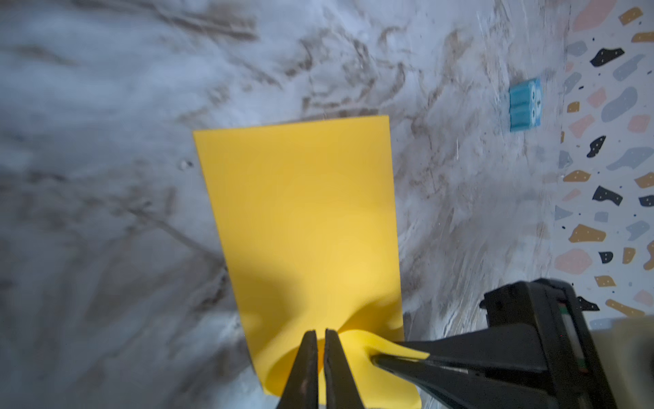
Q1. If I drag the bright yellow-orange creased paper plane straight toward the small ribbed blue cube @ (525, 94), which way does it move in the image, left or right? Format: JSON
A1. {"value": "right"}

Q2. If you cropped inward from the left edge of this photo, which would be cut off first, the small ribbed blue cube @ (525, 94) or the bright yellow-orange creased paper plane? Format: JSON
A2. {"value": "the bright yellow-orange creased paper plane"}

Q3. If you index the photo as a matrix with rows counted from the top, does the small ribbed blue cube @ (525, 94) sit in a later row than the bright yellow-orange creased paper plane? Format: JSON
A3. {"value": "no"}

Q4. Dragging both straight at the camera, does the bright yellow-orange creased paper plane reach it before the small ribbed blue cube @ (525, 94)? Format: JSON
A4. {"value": "yes"}

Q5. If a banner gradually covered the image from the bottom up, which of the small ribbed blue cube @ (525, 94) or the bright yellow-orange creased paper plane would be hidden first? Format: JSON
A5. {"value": "the bright yellow-orange creased paper plane"}

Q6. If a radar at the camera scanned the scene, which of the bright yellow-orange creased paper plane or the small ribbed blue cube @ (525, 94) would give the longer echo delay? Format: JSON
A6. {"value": "the small ribbed blue cube"}

